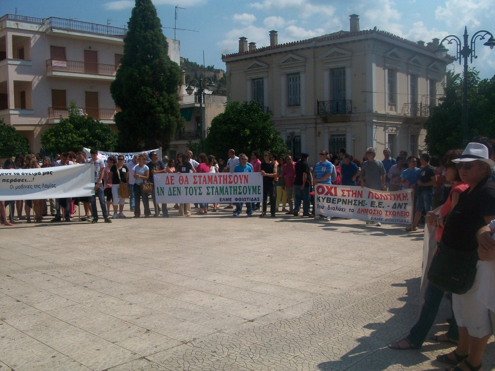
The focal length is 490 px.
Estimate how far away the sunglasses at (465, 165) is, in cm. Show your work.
Opposite edges: (456, 166), (473, 165)
Actual size ≈ 12.9 cm
Size in pixels = √((473 - 456)² + (166 - 165)²) = 17 px
Distance = focal length · actual size / size in pixels = 490 · 12.9 / 17 = 371.8 cm
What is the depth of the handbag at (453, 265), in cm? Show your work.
Opposite edges: (457, 249), (448, 292)
Actual size ≈ 31.4 cm
Size in pixels = √((457 - 448)² + (292 - 249)²) = 44 px
Distance = focal length · actual size / size in pixels = 490 · 31.4 / 44 = 349.7 cm
